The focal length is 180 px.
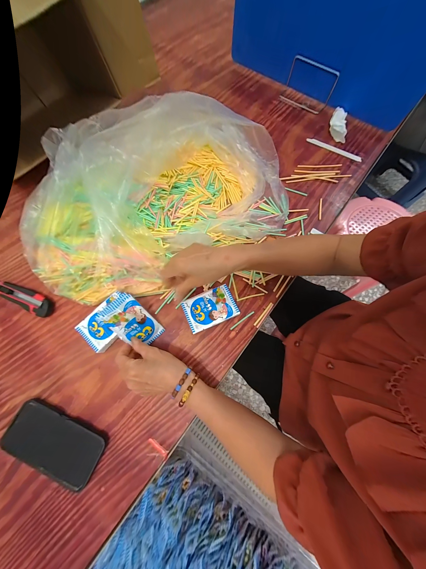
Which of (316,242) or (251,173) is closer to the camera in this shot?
(316,242)

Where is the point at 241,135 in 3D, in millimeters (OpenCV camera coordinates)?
(69, -363, 438)

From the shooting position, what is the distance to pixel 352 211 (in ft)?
2.28

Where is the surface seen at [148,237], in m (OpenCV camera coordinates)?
(-0.126, -0.091, 0.351)

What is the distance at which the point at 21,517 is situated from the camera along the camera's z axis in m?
0.29

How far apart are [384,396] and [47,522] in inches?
20.80

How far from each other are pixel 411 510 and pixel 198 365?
0.928 ft

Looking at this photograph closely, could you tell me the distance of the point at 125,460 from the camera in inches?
12.30

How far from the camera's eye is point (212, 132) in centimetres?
44.5

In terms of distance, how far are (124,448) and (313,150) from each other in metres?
0.84

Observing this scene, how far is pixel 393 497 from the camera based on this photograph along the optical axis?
14.3 cm

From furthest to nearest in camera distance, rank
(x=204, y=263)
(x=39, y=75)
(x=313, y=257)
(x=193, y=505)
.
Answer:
(x=39, y=75), (x=193, y=505), (x=313, y=257), (x=204, y=263)

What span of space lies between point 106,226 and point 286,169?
1.597 feet

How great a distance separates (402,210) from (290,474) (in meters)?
0.96

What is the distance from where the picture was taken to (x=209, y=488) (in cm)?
36.2

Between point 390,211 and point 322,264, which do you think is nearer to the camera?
point 322,264

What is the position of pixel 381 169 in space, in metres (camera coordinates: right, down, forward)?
(1.160, -0.790, 1.235)

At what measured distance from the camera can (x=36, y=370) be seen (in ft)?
1.15

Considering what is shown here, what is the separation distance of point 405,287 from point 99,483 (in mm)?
539

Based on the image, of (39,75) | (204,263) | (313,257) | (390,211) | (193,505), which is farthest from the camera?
(390,211)

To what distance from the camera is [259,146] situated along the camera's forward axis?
0.43 m

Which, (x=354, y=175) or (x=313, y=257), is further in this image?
(x=354, y=175)

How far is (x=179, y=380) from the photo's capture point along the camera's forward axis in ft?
0.95
